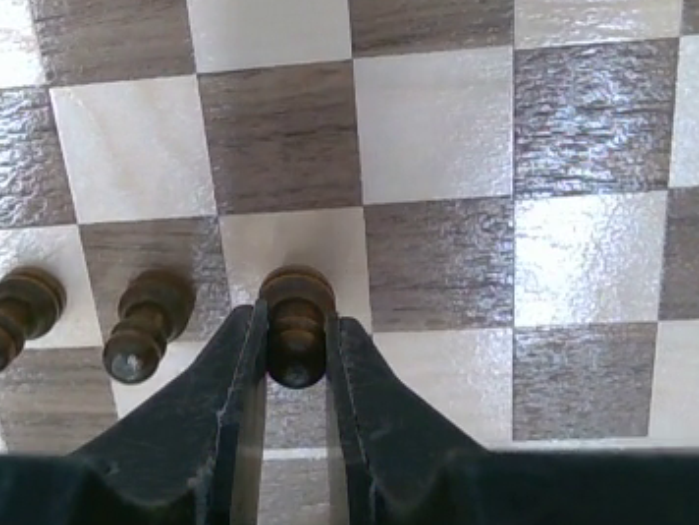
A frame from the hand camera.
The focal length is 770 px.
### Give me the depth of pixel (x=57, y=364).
6.9 in

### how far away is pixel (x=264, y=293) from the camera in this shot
6.3 in

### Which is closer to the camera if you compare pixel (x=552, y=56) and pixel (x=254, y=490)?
Pixel (x=254, y=490)

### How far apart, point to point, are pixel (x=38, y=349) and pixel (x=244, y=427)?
3.8 in

